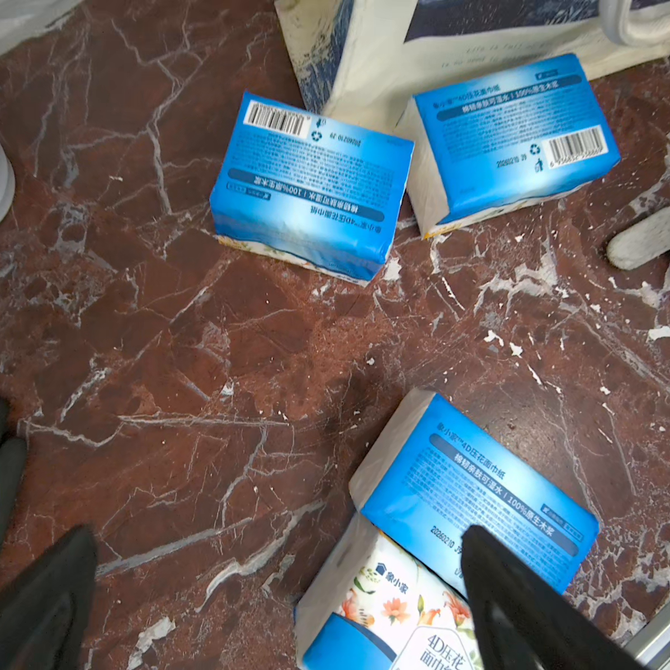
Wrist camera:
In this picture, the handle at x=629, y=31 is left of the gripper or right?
Right.

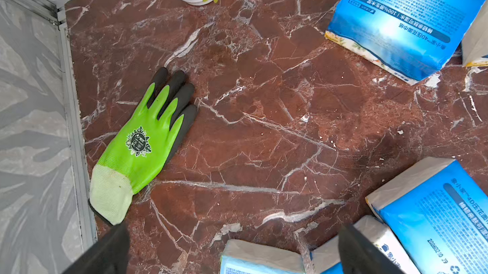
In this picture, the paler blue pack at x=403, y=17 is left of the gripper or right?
Right.

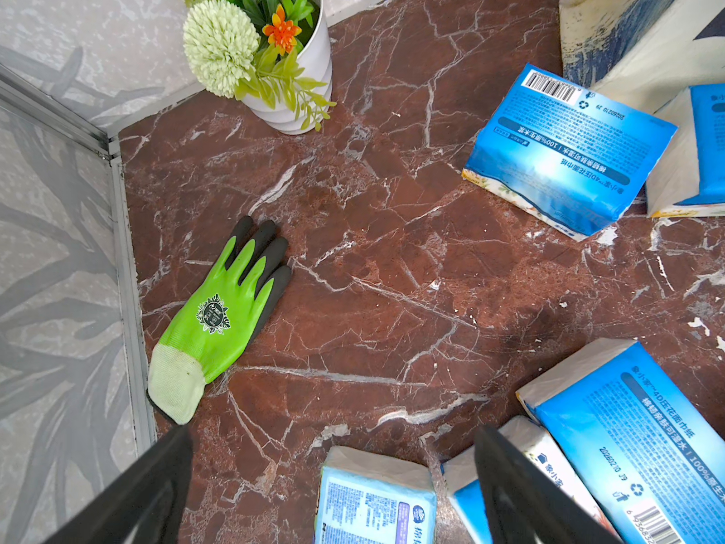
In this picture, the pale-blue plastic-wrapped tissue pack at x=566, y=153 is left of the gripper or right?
Right.

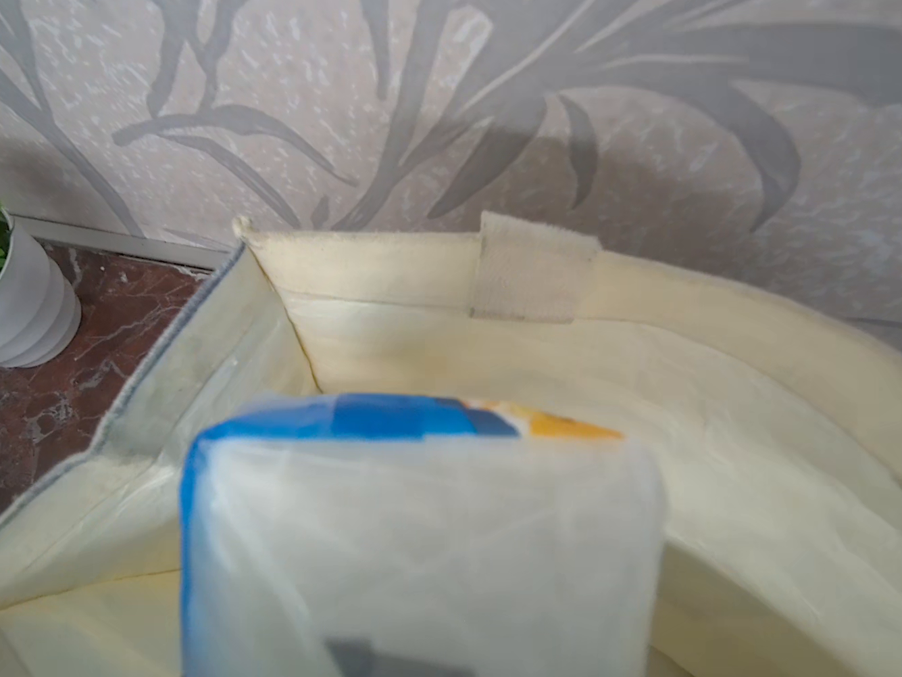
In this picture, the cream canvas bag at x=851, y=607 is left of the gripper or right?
Right.

